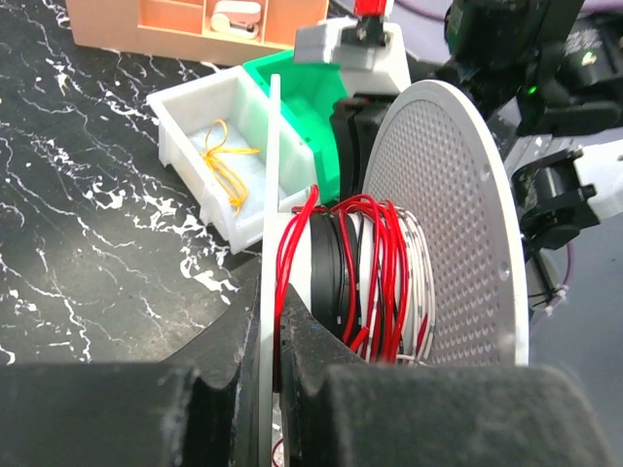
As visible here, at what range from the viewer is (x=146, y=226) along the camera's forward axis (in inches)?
17.36

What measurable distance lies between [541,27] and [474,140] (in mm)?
199

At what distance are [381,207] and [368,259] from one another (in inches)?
0.88

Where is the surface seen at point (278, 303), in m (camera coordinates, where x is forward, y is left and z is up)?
(0.114, 0.009, -0.019)

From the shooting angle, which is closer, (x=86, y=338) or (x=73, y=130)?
(x=86, y=338)

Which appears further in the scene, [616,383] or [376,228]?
[616,383]

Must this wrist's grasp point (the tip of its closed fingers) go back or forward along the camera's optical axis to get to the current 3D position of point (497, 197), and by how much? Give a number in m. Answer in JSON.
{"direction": "back", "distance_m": 0.031}

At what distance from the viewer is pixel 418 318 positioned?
0.506 feet

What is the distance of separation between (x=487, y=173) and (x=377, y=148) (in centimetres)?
10.3

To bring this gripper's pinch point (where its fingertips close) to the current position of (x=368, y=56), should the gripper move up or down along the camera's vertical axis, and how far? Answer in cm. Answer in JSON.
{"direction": "up", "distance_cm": 12.8}

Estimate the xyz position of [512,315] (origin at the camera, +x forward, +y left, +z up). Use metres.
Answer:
(0.108, -0.050, -0.020)

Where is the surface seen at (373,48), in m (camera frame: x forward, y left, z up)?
(0.259, -0.037, 0.112)

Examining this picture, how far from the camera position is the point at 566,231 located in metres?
0.465

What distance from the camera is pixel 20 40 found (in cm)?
49.8

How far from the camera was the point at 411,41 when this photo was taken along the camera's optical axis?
0.738m

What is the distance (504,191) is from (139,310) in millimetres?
368

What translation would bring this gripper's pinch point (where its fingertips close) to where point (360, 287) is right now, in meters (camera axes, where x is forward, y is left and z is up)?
(0.013, -0.033, -0.001)

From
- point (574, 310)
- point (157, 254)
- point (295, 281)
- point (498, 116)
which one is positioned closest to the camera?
point (295, 281)

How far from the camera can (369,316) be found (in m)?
0.158

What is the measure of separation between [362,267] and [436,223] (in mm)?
31

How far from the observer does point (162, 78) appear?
539 millimetres

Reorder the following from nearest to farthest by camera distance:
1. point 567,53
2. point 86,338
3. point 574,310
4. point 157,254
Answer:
1. point 567,53
2. point 86,338
3. point 157,254
4. point 574,310

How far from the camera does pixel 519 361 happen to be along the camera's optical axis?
106mm

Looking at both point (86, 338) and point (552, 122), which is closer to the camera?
point (552, 122)

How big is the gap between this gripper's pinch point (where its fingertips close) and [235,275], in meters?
0.307

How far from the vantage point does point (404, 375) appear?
0.034 metres
